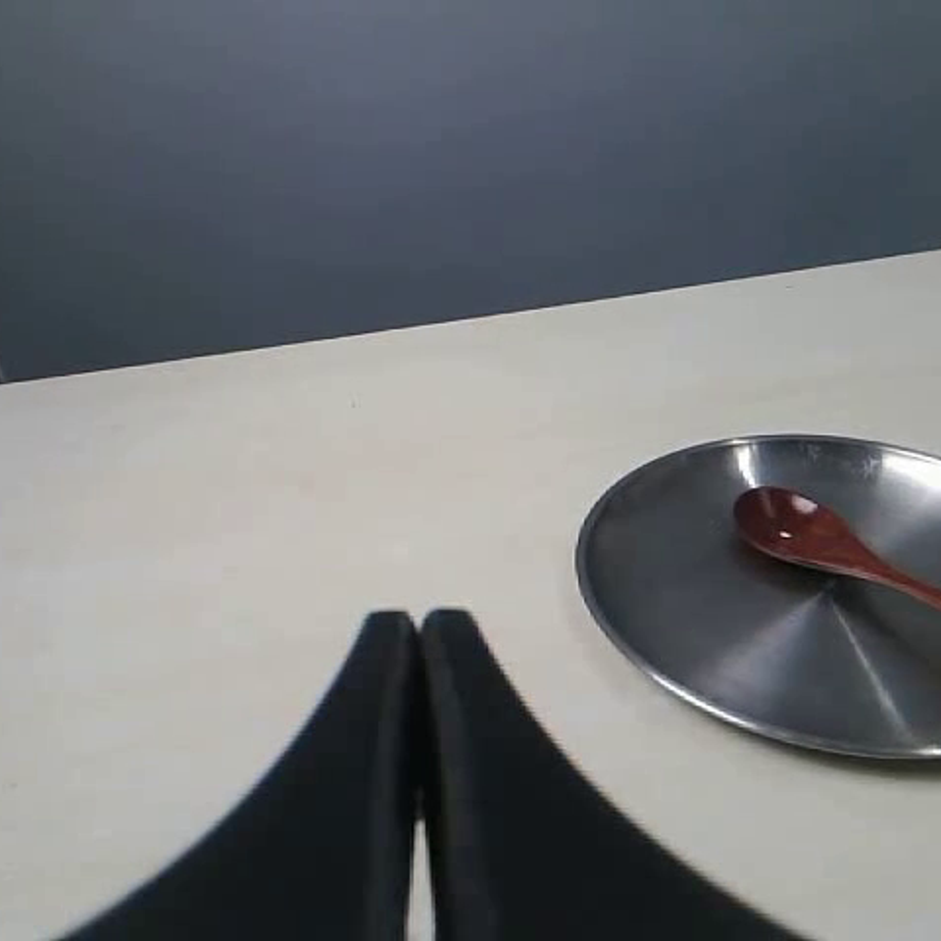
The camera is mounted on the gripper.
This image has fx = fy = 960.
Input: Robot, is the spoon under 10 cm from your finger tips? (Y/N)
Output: N
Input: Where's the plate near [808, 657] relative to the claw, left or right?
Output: right
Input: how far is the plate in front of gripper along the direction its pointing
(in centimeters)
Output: roughly 21.0 cm
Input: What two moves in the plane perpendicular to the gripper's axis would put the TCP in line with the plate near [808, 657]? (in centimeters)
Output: right 14.9 cm; down 13.7 cm
